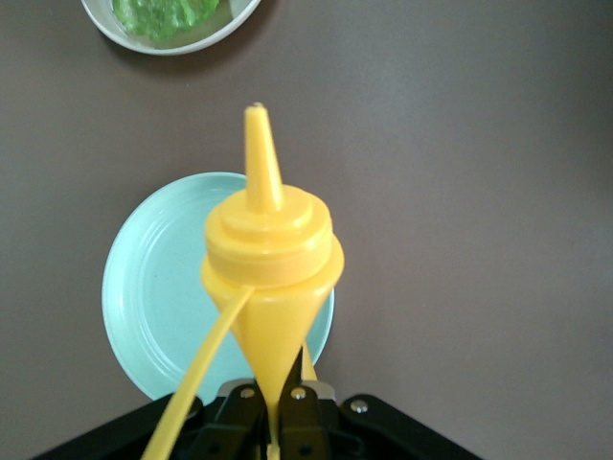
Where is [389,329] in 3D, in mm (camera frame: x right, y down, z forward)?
(65, 79, 299)

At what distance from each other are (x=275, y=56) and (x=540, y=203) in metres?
0.26

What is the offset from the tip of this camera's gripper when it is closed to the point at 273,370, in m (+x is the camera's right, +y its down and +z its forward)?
(0.000, -0.015, -0.046)

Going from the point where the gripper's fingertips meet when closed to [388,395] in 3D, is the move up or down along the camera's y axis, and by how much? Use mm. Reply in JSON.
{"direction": "down", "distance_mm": 71}

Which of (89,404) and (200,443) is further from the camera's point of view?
(89,404)

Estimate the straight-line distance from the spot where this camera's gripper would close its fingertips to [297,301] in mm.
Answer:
67

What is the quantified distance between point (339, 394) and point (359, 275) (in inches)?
3.86

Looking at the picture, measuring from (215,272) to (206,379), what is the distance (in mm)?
233

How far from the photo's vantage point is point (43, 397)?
34.4cm

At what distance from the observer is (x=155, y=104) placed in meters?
0.35

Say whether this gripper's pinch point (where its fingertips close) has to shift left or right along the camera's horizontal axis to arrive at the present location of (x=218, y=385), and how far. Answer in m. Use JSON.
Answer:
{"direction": "left", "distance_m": 0.064}

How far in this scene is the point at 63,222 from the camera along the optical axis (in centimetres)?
35.7

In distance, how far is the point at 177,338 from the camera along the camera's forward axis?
0.32m

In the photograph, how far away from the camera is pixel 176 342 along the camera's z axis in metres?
0.32

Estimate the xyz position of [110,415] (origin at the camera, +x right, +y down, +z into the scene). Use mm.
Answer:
(-179, 166, 332)

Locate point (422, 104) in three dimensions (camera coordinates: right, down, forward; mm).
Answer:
(96, -106, 310)

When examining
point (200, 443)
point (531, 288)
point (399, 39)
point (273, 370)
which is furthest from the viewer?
point (399, 39)

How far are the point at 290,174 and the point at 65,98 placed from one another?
24.8 centimetres

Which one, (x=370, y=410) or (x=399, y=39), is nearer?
(x=370, y=410)

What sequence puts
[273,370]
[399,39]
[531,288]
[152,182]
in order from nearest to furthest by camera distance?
[273,370] < [531,288] < [399,39] < [152,182]

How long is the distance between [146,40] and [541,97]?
0.34m

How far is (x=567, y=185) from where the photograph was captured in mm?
286

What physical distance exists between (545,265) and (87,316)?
1.307 ft

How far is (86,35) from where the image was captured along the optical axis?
371 mm

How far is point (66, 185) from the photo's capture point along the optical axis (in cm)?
36.0

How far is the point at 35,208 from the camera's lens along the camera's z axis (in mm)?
363

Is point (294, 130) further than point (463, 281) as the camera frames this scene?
Yes
